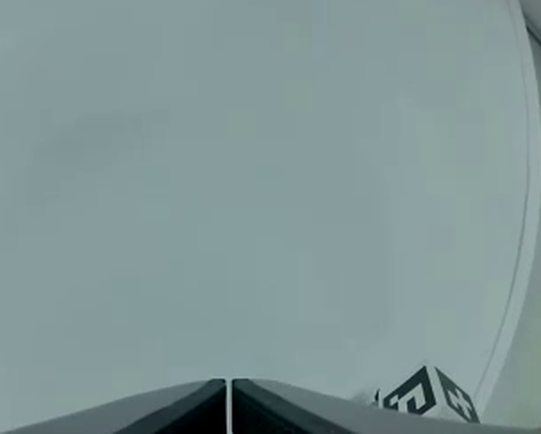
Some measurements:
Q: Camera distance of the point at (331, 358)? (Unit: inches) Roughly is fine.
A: 19 inches
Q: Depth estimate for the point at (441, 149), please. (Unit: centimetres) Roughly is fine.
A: 55 centimetres
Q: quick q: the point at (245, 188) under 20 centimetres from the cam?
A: Nope
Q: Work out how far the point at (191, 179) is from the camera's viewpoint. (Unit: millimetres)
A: 422 millimetres
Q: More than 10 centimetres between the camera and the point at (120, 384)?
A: Yep
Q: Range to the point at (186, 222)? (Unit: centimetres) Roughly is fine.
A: 42 centimetres
